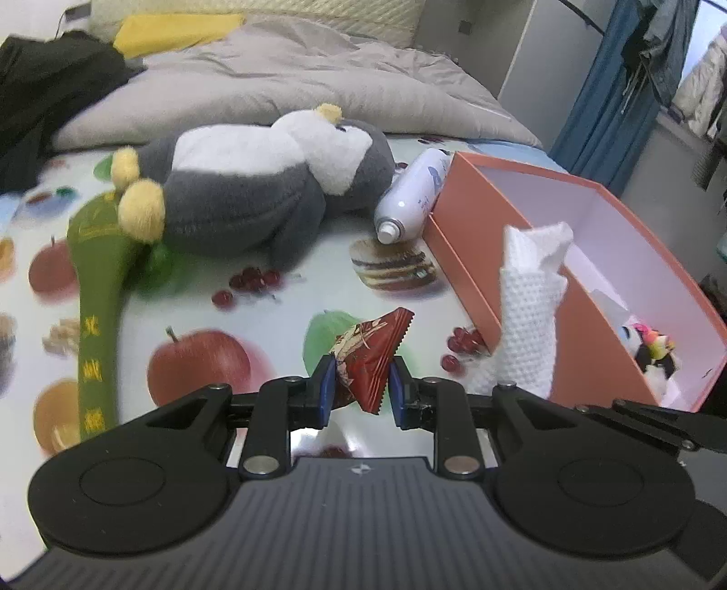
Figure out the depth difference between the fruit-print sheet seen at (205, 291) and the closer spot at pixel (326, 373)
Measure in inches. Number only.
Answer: 6.7
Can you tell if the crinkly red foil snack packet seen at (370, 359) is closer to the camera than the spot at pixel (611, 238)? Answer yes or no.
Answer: yes
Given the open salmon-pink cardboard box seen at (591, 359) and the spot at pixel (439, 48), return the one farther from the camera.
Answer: spot at pixel (439, 48)
